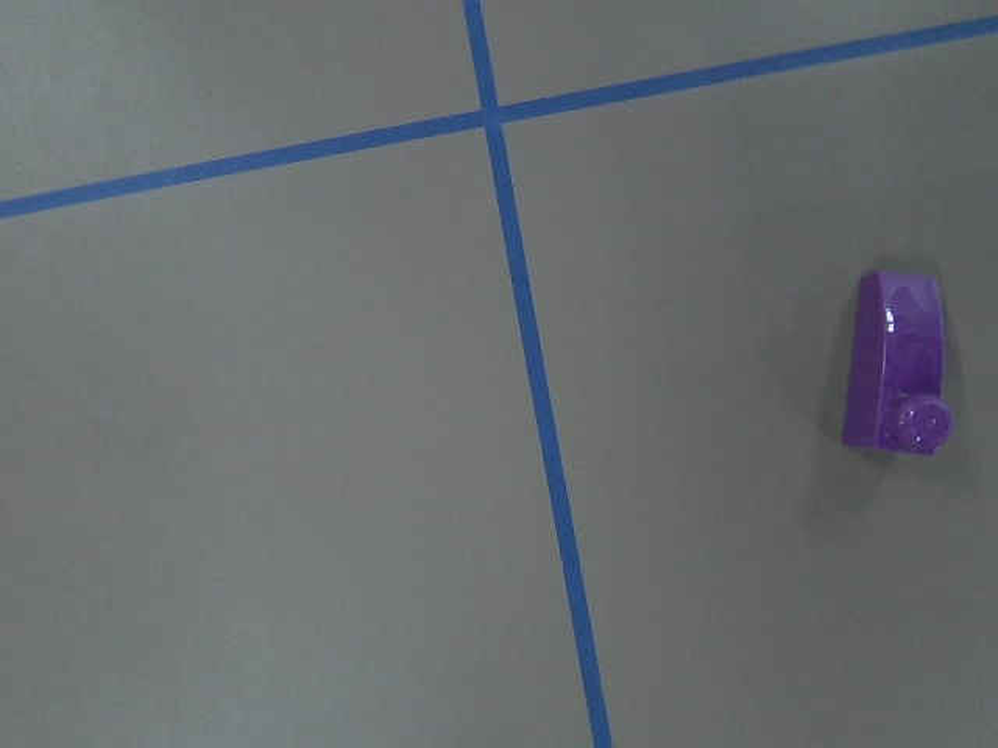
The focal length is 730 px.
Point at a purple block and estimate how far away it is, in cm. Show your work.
Position in the image: (895, 412)
Opposite edges: (895, 451), (914, 276)
Apparent size = sqrt((914 - 895)^2 + (451 - 276)^2) = 176 px
Actual size ≈ 9.4 cm
Depth = focal length * actual size / apparent size = 730 * 9.4 / 176 = 39.0 cm
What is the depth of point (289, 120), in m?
0.422
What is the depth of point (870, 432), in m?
0.375
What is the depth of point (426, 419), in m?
0.411
